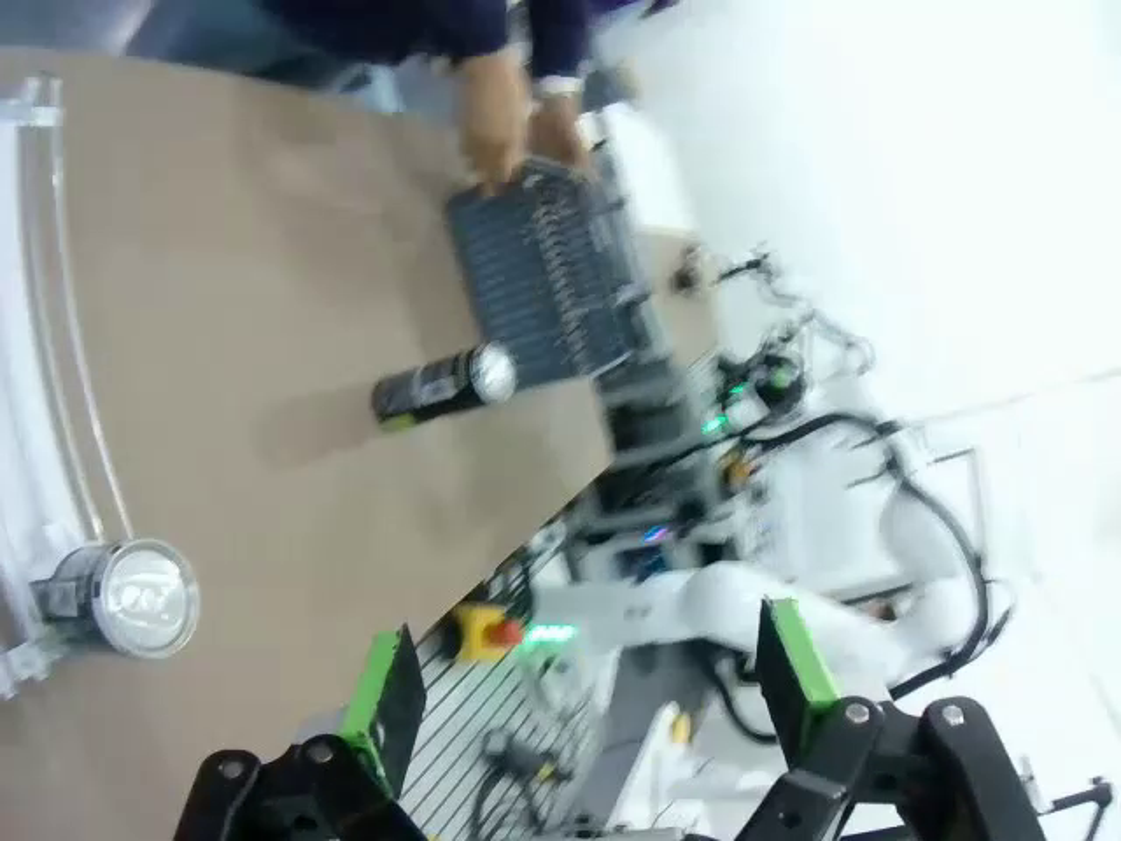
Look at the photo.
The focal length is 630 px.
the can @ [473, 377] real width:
2.0 inches
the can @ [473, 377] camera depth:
22.6 inches
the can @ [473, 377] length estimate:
6.0 inches
